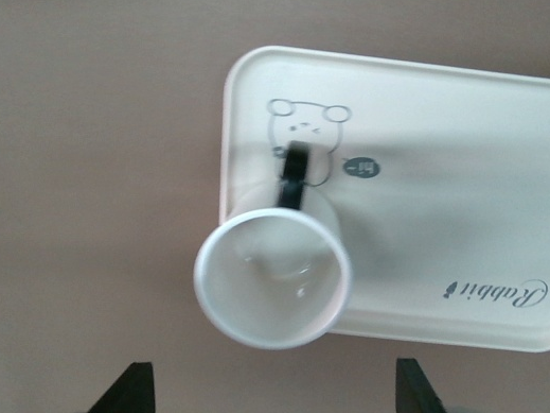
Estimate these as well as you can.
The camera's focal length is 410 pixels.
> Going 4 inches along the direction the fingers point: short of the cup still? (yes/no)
Yes.
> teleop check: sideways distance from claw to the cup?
With respect to the gripper tips, the lateral displacement of the cup is 0.6 inches left.
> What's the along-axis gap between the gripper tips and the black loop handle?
In the gripper's forward direction, the gap from the tips to the black loop handle measures 6.0 inches.
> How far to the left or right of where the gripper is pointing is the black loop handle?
I need to move sideways to line up with the black loop handle, and the move is 0.2 inches right.
